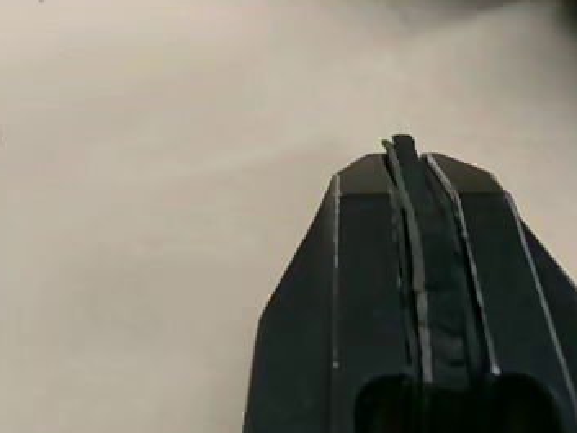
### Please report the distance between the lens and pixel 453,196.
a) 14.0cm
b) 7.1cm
b

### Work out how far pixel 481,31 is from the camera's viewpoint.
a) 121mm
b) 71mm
a

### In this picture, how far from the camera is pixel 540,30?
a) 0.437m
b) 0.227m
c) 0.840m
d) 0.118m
d

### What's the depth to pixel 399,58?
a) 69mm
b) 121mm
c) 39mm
b

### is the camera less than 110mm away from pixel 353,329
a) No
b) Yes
b

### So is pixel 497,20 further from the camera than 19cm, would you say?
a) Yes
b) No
b

